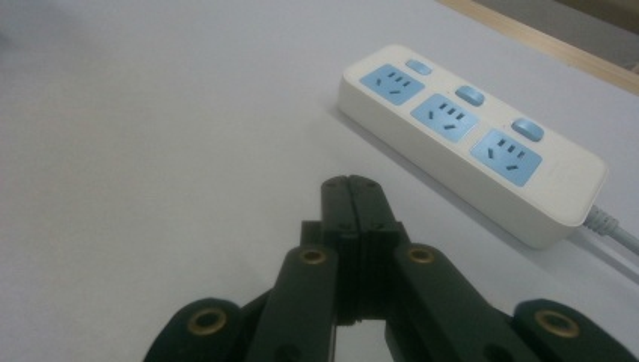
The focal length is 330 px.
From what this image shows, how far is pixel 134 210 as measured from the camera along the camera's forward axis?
17.9 centimetres

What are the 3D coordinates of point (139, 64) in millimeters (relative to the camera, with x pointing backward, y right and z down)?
(-252, -139, -90)

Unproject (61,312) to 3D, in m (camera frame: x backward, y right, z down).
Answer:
(-0.145, -0.115, 0.059)

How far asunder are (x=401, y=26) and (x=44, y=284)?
34.7 centimetres

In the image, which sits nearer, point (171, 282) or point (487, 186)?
point (171, 282)

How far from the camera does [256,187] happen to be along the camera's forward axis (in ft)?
0.643

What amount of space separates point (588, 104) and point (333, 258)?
32.9 centimetres

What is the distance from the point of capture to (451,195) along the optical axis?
8.18 inches

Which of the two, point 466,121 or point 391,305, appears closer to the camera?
point 391,305

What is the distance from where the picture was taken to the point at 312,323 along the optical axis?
5.3 centimetres

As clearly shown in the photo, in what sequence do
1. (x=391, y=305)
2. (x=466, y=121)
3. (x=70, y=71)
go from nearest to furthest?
(x=391, y=305) < (x=466, y=121) < (x=70, y=71)

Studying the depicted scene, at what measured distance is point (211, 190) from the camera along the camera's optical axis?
0.192m

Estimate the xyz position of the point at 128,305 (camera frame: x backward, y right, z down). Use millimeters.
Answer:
(-150, -88, 57)

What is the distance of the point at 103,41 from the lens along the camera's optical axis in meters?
0.264

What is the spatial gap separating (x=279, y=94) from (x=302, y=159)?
0.216 ft

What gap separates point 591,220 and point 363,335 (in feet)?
0.478

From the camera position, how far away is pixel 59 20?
0.273 metres

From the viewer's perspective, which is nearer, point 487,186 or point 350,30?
point 487,186

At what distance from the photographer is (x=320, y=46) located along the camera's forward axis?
29.4 centimetres

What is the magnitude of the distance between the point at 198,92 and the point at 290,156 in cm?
8.9

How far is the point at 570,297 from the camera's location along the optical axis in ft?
0.574

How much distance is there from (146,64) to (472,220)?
26.0 centimetres

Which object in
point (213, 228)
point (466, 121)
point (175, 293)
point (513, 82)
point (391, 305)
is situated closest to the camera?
point (391, 305)
